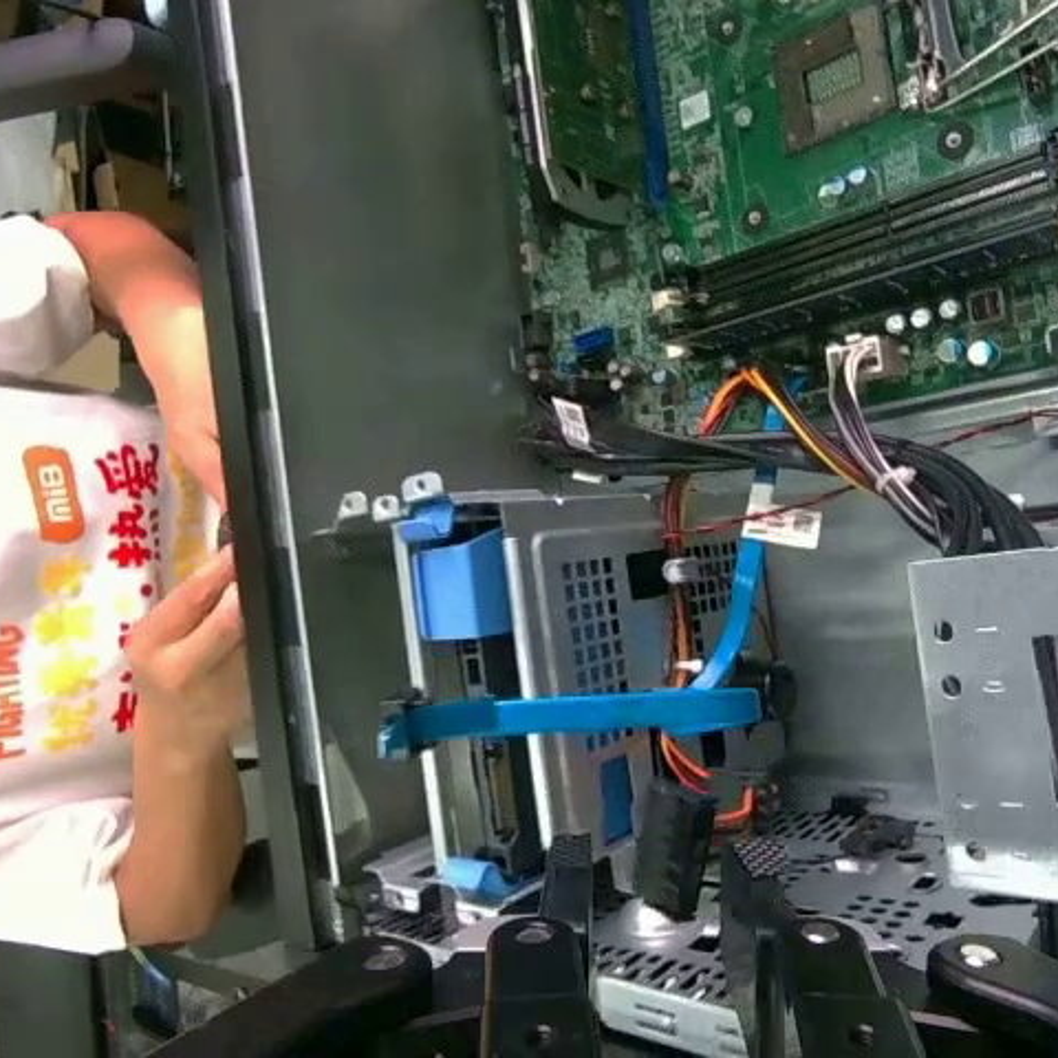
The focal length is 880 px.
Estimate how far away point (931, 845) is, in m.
0.291
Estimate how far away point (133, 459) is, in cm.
69.8
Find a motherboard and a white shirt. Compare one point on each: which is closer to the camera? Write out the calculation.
Motherboard: at (776, 181), depth: about 32.6 cm
White shirt: at (51, 519), depth: about 64.8 cm
Depths: 32.6 < 64.8
Closer to the camera: motherboard
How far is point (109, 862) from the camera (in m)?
0.657
